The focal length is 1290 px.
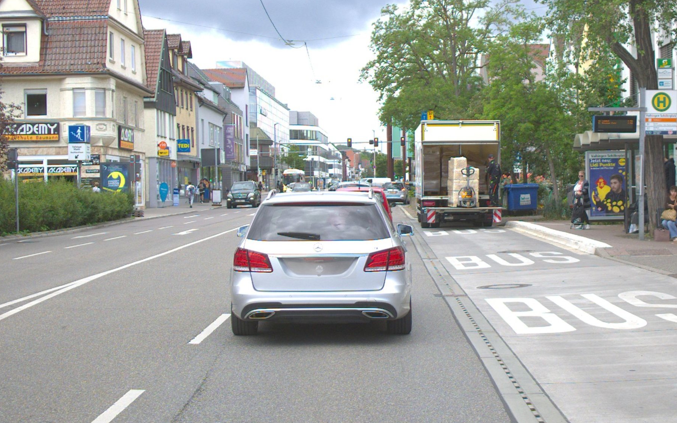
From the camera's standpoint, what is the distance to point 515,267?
22.6 meters

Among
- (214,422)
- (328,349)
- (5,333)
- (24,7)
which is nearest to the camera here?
(214,422)

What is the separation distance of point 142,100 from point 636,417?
66610mm

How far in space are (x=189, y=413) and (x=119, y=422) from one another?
0.52 metres

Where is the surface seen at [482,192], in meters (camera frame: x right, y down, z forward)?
(4.44, -0.59, 39.94)

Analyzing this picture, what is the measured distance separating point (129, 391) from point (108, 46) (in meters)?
58.0

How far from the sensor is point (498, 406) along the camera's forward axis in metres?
9.06

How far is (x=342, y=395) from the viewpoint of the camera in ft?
31.5

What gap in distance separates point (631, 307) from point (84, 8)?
55.0 metres

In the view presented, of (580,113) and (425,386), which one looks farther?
(580,113)

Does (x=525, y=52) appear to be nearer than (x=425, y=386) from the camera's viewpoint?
No

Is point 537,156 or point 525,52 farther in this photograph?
point 537,156

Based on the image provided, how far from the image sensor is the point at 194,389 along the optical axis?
9.78m

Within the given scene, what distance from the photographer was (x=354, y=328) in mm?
12143

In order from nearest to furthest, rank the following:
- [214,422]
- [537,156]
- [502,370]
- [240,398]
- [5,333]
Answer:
[214,422]
[240,398]
[502,370]
[5,333]
[537,156]

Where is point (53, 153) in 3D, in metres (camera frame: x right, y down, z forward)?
(-14.49, -2.95, 65.72)

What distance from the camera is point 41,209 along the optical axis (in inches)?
1662

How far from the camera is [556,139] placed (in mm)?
46395

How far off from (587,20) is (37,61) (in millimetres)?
41657

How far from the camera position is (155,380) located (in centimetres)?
1028

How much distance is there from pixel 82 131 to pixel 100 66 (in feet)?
38.3

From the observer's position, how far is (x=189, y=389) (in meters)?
9.84

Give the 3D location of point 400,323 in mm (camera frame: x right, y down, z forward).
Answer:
(579, 1040, 12033)
